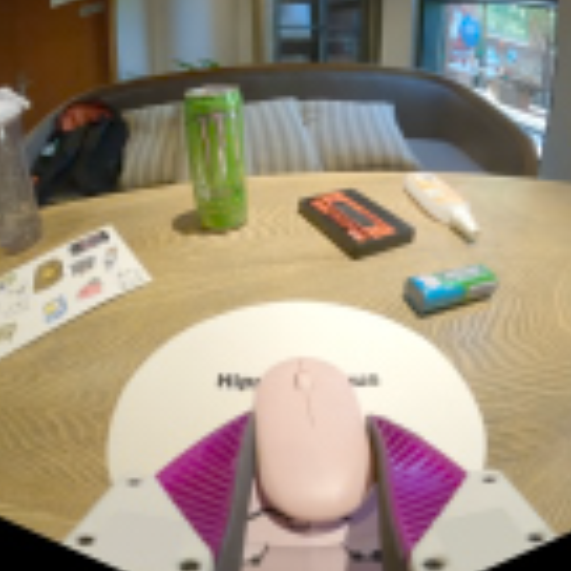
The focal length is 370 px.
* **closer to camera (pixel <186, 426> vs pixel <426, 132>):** pixel <186, 426>
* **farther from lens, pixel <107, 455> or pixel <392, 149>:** pixel <392, 149>
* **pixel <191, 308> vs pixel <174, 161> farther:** pixel <174, 161>
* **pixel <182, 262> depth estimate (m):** 0.349
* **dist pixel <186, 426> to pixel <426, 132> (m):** 1.495
